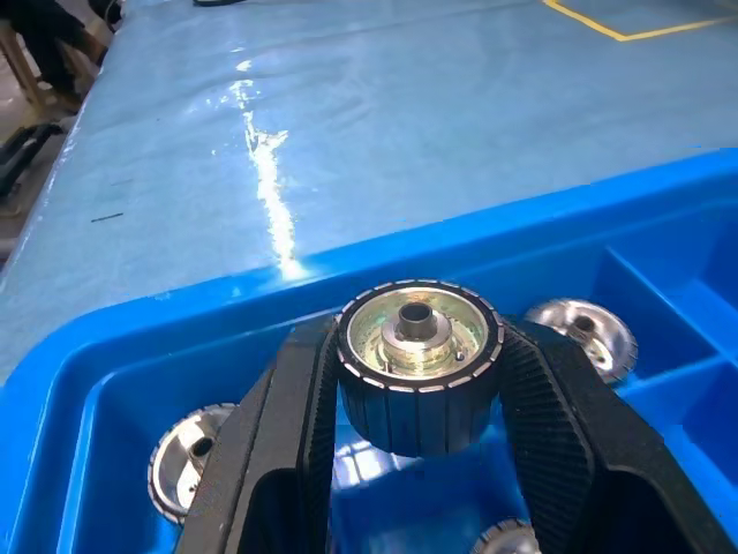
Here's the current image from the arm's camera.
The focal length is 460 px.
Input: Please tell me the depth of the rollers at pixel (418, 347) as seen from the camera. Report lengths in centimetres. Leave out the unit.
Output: 9
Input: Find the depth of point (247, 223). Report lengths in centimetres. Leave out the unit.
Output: 27
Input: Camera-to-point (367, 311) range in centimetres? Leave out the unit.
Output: 10
